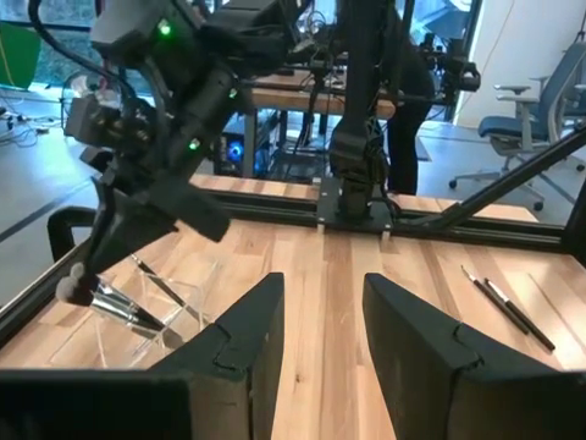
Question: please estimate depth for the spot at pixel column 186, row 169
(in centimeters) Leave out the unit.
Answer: 32.1

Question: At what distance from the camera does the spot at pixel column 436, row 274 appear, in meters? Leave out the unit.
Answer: 0.568

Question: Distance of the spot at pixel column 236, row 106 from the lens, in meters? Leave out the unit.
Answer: 0.350

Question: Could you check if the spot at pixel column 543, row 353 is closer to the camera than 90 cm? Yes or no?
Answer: Yes.

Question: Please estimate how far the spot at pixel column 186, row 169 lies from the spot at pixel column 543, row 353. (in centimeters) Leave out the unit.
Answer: 42.8

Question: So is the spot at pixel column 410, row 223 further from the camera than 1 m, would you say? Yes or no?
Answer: No.

